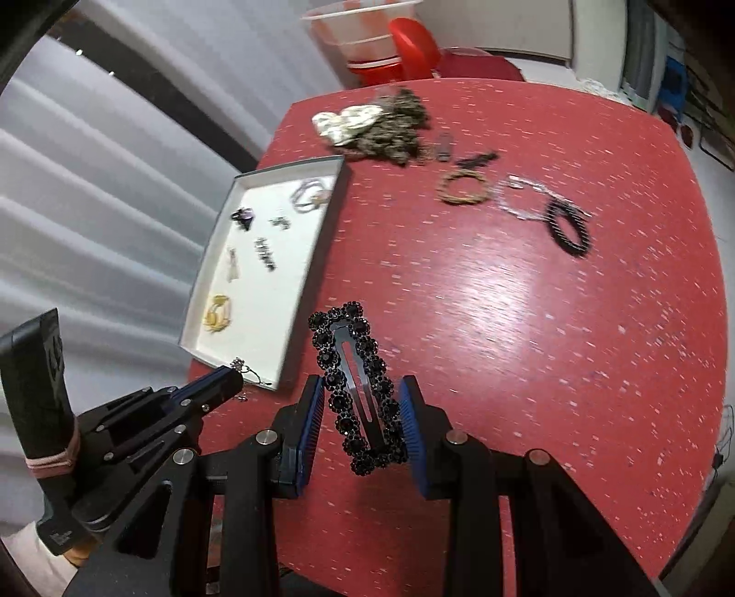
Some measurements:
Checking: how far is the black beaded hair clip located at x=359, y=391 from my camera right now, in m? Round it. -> 0.12m.
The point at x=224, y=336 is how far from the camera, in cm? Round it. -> 36cm.
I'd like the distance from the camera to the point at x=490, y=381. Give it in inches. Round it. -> 9in.
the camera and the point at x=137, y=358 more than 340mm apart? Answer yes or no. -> Yes.
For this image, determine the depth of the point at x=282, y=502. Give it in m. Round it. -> 0.27m.
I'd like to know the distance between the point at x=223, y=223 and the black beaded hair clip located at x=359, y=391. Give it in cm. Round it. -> 40cm.
